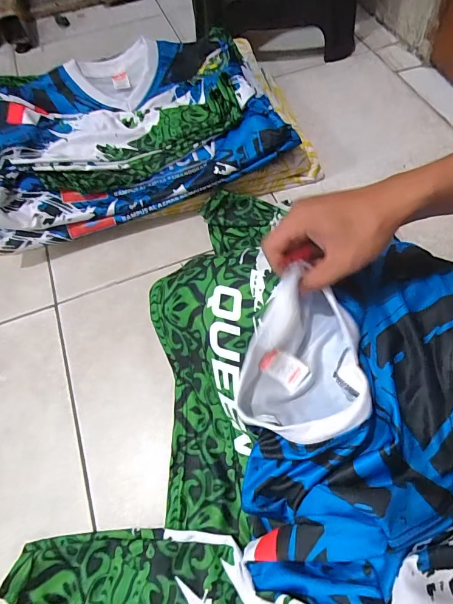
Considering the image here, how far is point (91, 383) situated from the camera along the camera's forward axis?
53.7cm

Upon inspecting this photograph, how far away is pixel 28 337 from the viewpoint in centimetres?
57.3

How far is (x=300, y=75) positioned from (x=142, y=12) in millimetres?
459

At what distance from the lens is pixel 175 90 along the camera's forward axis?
698 millimetres

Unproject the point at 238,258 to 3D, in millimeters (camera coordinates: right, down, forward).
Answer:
(15, -52, 454)

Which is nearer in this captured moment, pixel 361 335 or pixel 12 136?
pixel 361 335

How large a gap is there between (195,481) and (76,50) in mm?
1037

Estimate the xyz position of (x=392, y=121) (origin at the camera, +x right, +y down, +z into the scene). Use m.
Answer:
(0.329, -0.356, 0.729)

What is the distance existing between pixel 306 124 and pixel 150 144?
0.315 metres

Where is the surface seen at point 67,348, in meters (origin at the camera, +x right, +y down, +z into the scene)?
(-0.227, 0.066, 0.563)

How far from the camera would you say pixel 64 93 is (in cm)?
69.3

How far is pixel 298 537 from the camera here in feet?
1.135

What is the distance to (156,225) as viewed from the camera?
0.659 meters

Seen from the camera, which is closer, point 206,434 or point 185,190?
point 206,434

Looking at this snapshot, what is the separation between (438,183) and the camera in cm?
30.8

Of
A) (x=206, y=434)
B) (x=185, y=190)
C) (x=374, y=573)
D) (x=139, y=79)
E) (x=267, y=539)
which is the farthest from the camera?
(x=139, y=79)

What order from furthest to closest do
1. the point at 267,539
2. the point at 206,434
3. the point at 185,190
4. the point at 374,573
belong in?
the point at 185,190 → the point at 206,434 → the point at 267,539 → the point at 374,573

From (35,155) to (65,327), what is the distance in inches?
10.73

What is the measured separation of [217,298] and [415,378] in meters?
0.219

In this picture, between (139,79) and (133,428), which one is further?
(139,79)

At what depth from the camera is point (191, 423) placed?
1.600ft

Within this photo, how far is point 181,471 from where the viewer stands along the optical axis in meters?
0.468

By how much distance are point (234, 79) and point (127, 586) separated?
710mm
